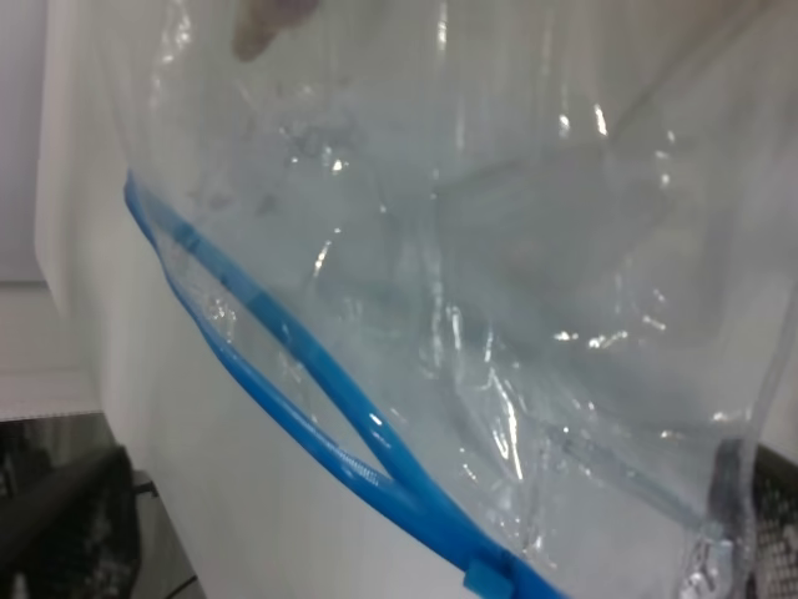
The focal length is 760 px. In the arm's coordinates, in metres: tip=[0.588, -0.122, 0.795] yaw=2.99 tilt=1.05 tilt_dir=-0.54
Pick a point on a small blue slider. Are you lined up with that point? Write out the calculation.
Small blue slider: at (486, 580)
Where the gripper would land, going straight down: (681, 437)
Error right in the picture: about -0.012 m
Error up in the picture: about -0.025 m
Picture right, in the arm's axes = (cos(yaw), sin(yaw)) = (cos(2.99), sin(2.99)) = (-0.989, 0.151)
Picture up, in the arm's axes = (-sin(yaw), cos(yaw)) = (-0.151, -0.989)
Move = error right * picture right + error up * picture up = -0.012 * (-0.989, 0.151) + (-0.025) * (-0.151, -0.989) = (0.016, 0.023) m
Goal = tip + move = (0.588, -0.122) + (0.016, 0.023) = (0.604, -0.099) m
Distance to move = sqrt(0.016^2 + 0.023^2) = 0.028 m
Lined up (within 0.02 m)? 0.028 >= 0.02, so no
